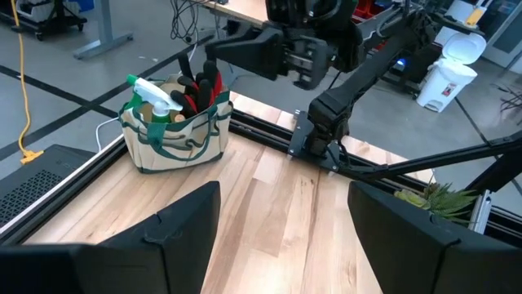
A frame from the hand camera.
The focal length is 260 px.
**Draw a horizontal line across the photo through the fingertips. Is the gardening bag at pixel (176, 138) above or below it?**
Above.

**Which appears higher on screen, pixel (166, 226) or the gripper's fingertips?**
The gripper's fingertips.

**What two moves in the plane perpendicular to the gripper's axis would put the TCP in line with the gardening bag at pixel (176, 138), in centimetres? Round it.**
15 cm left, 8 cm down.

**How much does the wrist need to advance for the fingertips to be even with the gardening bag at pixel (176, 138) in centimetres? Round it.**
~32 cm.

